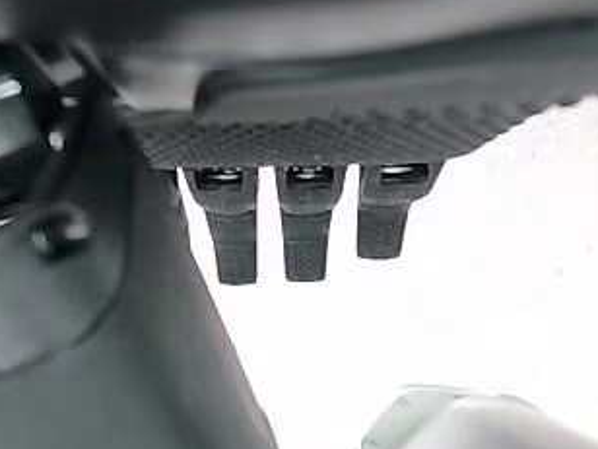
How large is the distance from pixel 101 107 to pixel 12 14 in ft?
0.040

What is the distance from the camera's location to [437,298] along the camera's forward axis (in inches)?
18.31

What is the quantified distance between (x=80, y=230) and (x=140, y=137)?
0.079 ft

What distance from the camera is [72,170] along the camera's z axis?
53mm

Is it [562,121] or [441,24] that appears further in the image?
[562,121]

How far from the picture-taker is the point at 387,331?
1.540 feet

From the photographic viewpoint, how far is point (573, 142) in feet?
1.529

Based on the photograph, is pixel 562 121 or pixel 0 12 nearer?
pixel 0 12

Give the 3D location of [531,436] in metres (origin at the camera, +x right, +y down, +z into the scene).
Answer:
(0.043, 0.040, 0.110)

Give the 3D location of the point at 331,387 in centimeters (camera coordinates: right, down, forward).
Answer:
(2.7, 13.3, 47.1)

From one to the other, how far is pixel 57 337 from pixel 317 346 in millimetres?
445

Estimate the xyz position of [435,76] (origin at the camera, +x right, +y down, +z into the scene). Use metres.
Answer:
(0.013, -0.014, 0.063)

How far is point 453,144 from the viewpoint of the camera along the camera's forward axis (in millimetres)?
88

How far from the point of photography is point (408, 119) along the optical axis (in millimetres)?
84

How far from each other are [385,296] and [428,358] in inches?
2.33

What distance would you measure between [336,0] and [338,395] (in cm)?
44.4

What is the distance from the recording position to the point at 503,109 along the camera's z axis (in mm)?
73

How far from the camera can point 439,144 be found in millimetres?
89

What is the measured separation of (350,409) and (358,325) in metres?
0.068

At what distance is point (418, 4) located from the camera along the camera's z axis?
57 millimetres
